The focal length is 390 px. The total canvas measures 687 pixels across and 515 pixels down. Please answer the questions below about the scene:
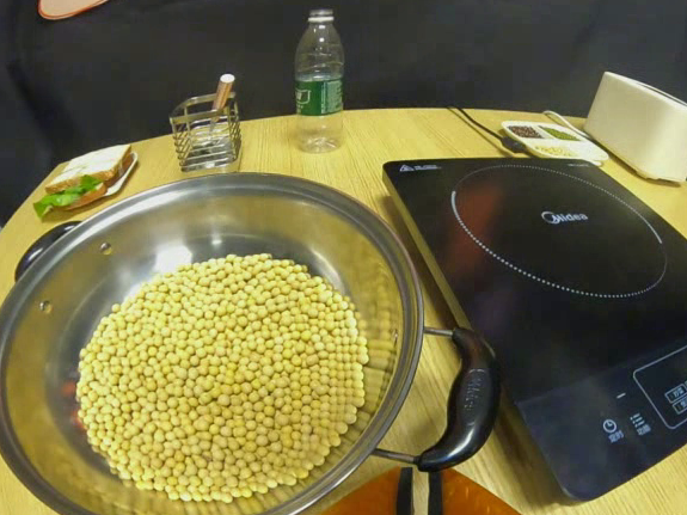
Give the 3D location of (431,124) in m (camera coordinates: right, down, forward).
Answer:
(0.139, -0.257, 0.599)

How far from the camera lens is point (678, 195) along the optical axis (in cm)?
42.4

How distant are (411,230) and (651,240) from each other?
0.731ft

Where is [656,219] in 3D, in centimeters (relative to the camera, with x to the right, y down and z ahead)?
(30.9, -5.3, 28.8)

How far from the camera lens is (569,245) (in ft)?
0.845

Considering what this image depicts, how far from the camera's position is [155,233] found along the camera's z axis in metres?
0.284

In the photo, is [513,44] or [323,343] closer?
[323,343]

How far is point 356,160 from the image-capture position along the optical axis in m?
0.487

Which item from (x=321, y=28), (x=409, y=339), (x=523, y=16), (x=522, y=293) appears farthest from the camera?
(x=523, y=16)

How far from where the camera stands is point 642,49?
49.3 cm

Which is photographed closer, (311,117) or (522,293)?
(522,293)

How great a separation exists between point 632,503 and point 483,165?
361 mm

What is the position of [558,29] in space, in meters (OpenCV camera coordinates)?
(0.415, -0.574, 0.580)

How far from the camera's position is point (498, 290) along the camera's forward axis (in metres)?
0.224

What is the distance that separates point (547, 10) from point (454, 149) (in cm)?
48.0

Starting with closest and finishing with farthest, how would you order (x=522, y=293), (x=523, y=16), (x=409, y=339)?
(x=409, y=339), (x=522, y=293), (x=523, y=16)

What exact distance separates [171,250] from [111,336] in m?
0.092

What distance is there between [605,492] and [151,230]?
356mm

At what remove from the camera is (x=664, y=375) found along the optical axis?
0.519 feet

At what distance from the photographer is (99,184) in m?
0.428

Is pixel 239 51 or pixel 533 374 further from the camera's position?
pixel 239 51

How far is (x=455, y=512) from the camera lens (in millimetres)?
91

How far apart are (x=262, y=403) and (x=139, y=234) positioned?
0.595ft
